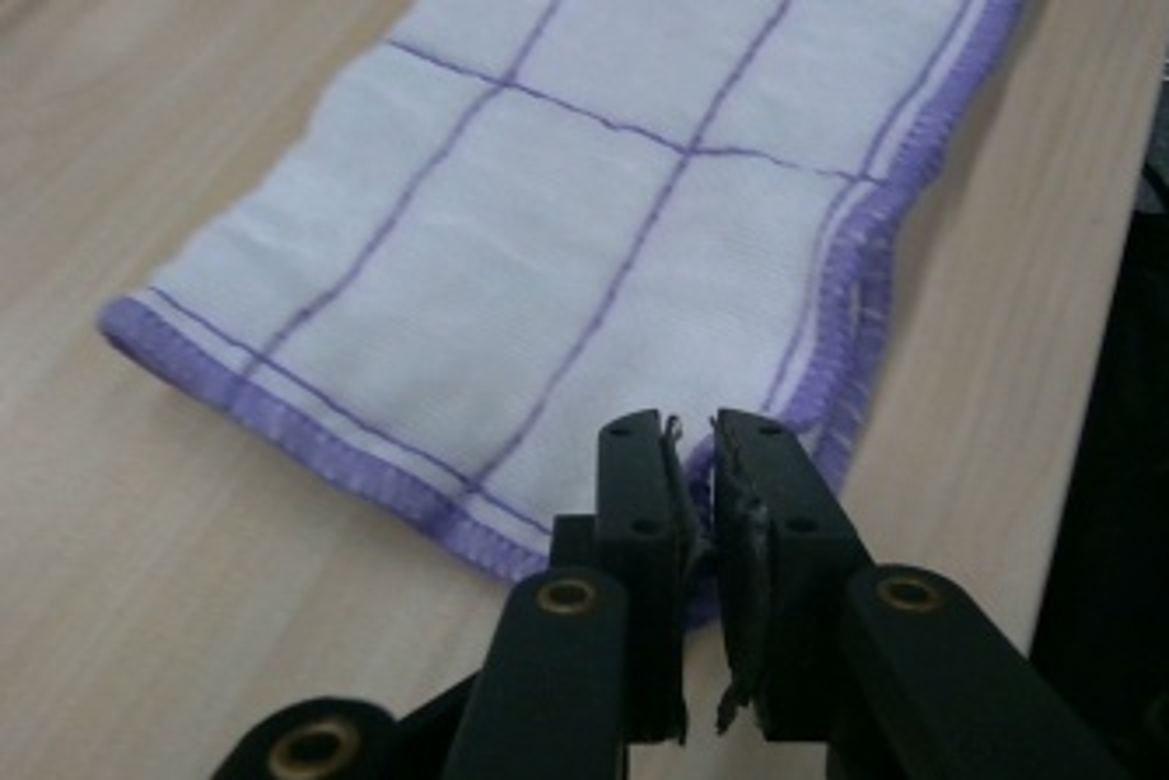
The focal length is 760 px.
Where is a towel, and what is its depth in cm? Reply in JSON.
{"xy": [561, 239], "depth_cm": 15.2}
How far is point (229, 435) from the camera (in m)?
0.14
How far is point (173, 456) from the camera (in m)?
0.14
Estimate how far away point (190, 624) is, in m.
0.13
